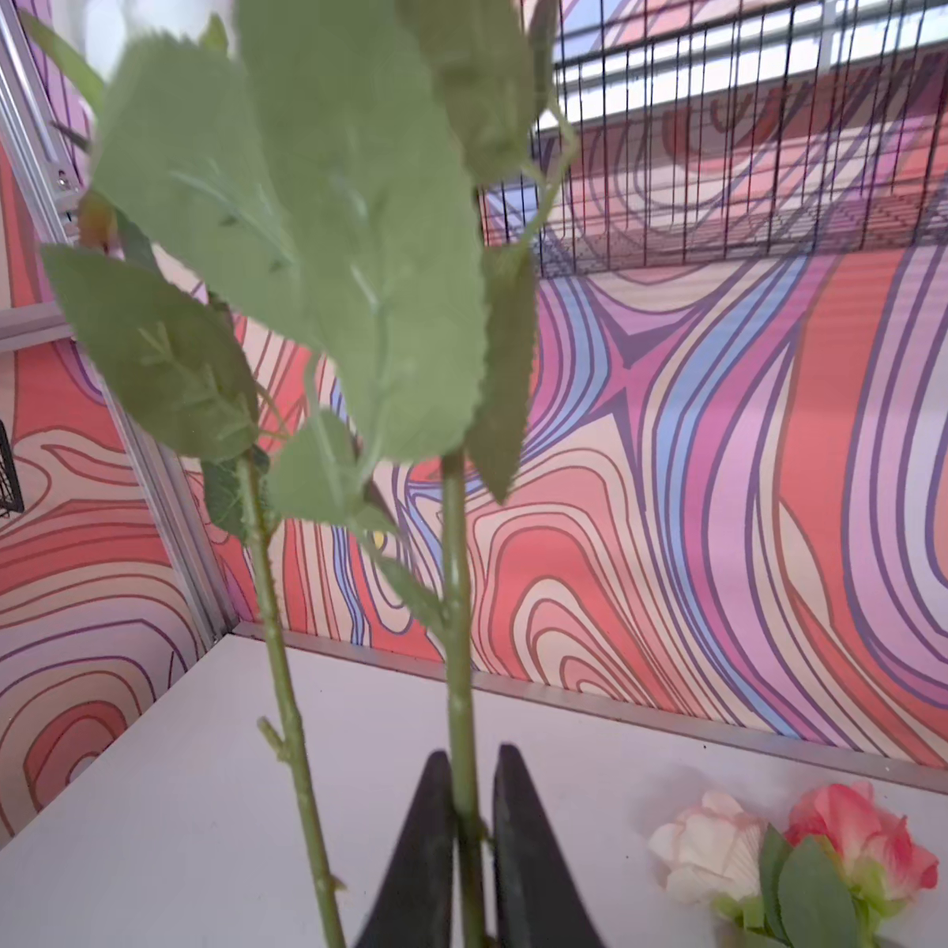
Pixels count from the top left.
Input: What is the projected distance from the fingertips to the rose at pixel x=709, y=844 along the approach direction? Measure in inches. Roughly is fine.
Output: 5 in.
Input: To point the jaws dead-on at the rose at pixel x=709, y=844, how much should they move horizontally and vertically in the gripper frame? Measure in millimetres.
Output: Right 152 mm; down 248 mm.
